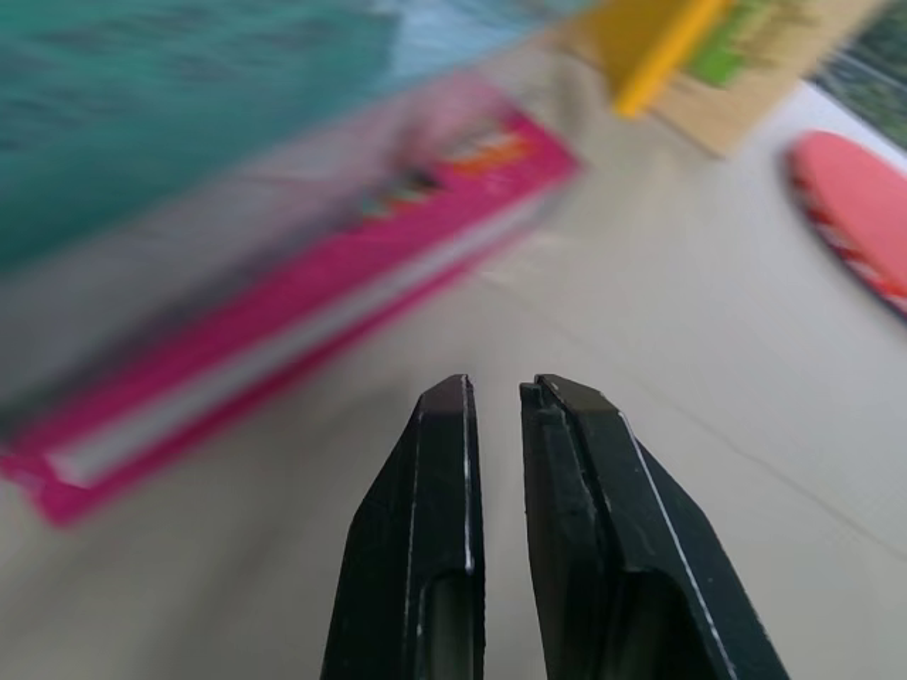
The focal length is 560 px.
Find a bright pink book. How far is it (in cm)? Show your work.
Pixel: (448, 213)
Edges: (29, 495), (557, 142)
Size in pixels = √((557 − 29)² + (495 − 142)²) = 635 px
True size ≈ 15.4 cm
Depth = focal length × true size / size in pixels = 560 × 15.4 / 635 = 13.6 cm
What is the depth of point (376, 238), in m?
0.127
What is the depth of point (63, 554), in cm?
9.0
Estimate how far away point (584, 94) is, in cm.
24.4
